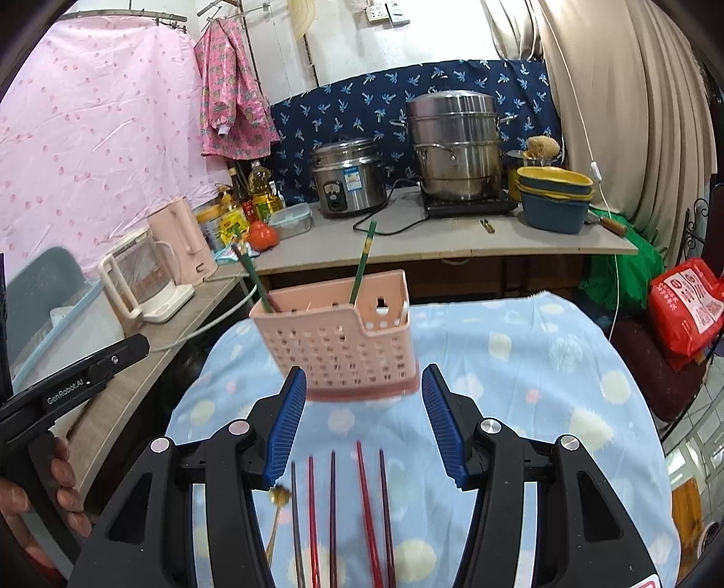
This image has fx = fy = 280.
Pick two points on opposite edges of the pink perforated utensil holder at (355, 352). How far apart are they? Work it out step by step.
Actual span ≈ 16.0 cm
Opposite edges: (325, 281), (344, 400)
Span in the image = √((344 − 325)² + (400 − 281)²) = 121 px
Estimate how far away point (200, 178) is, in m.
0.950
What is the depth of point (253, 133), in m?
0.964
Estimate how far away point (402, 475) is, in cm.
26.1
